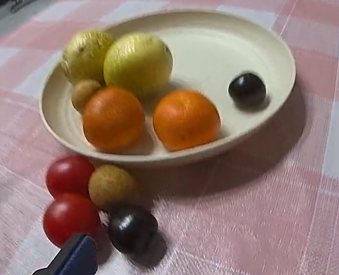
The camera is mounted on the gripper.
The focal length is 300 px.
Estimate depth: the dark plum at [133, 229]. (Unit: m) The depth is 0.141 metres.
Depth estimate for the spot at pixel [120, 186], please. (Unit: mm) 155 millimetres.
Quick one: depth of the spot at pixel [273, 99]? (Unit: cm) Looks like 20.1 centimetres.
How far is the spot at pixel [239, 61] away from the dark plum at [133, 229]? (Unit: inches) Roughly 6.7 inches.
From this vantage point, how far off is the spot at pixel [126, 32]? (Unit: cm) 29.2 centimetres from the camera.
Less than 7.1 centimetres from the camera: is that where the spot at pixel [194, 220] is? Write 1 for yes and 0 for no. 0
